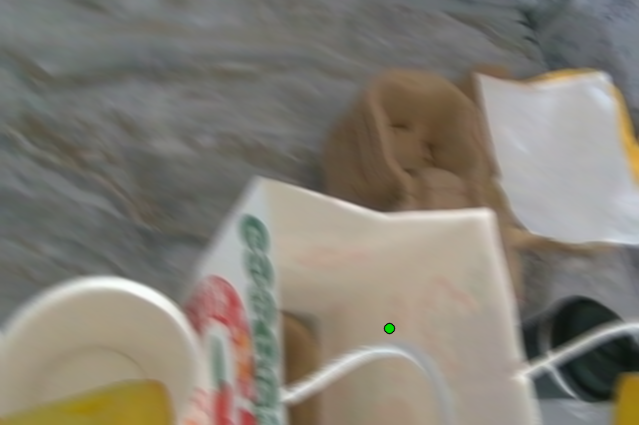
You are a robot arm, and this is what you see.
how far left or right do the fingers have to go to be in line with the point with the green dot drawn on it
right 0.1 cm
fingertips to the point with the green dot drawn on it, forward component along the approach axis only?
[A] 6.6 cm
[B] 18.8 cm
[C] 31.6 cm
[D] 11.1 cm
[B]
